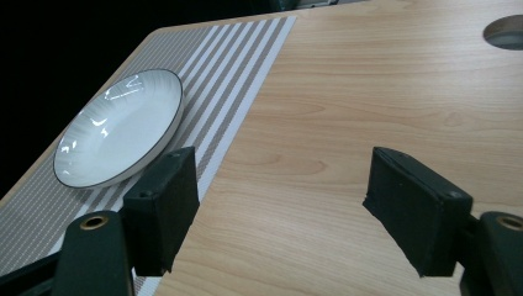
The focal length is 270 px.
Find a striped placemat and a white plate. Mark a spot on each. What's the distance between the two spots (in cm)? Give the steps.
Striped placemat: pixel (220, 57), depth ≈ 38.4 cm
White plate: pixel (120, 131), depth ≈ 36.5 cm
Gap across the image ≈ 17.1 cm
Depth gap = 38.4 − 36.5 = 1.9 cm
Total distance = √(gap across the image² + depth gap²) = √(17.1² + 1.9²) = 17.2 cm
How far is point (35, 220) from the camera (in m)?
0.325
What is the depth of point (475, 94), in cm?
21.4
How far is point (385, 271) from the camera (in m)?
0.168
